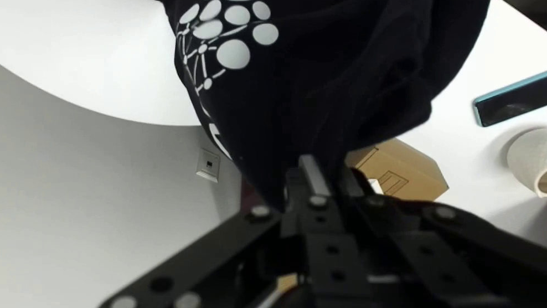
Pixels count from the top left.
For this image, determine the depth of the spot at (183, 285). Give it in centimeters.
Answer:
~9.3cm
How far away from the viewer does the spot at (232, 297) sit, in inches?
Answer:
~4.4in
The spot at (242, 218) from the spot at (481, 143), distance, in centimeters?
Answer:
~81.3cm
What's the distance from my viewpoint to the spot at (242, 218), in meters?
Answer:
~0.119m
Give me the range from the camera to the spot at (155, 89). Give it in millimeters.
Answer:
~725mm
